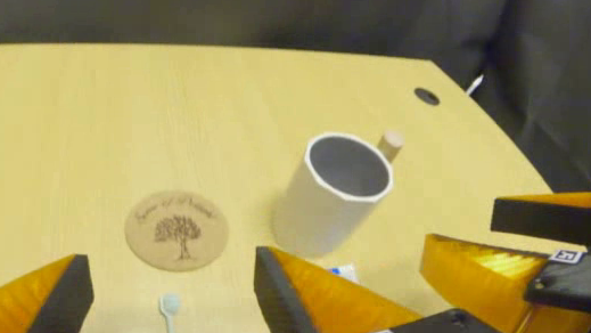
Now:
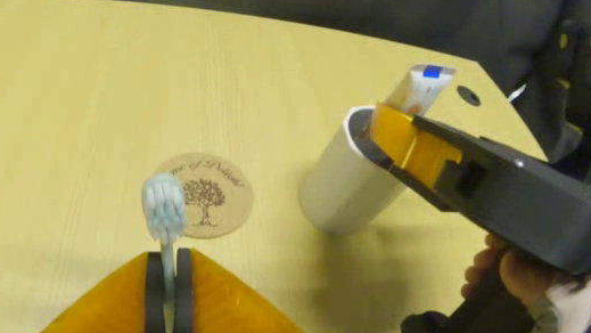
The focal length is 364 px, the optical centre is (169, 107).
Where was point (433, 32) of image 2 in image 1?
[384, 38]
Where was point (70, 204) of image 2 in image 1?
[50, 254]
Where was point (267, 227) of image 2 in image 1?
[245, 255]
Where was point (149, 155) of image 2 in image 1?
[122, 198]
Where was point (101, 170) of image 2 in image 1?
[76, 217]
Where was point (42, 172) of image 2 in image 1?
[19, 224]
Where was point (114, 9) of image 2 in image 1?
[70, 52]
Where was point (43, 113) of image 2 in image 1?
[12, 165]
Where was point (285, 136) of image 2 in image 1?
[251, 164]
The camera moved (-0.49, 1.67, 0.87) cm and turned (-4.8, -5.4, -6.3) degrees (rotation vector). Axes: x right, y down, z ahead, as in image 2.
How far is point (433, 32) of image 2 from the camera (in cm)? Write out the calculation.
Same point in image 1: (384, 38)
Lens distortion: too large to triangulate
Depth ≈ 70.0 cm
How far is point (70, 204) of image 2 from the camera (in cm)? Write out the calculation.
Same point in image 1: (50, 254)
Lens distortion: too large to triangulate
Depth ≈ 32.5 cm
